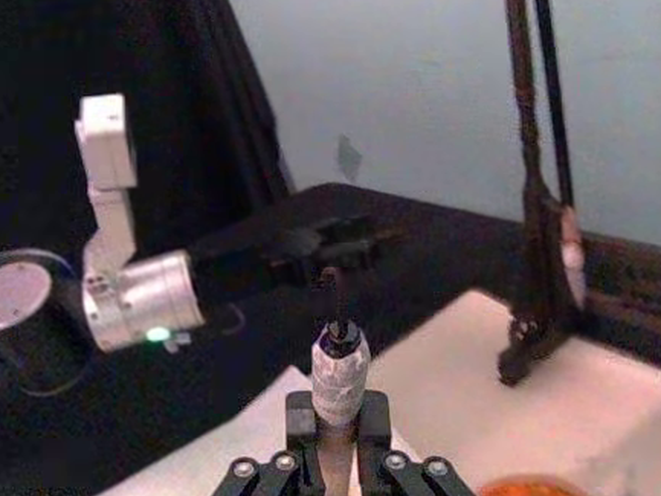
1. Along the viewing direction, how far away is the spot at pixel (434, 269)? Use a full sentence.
Looking through the camera, the spot at pixel (434, 269) is about 62.5 cm away.
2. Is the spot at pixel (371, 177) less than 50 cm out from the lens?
nope
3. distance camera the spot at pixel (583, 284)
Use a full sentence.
The camera sees the spot at pixel (583, 284) at a depth of 40.6 cm.
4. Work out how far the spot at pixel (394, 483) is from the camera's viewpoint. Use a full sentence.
The camera sees the spot at pixel (394, 483) at a depth of 13.4 cm.
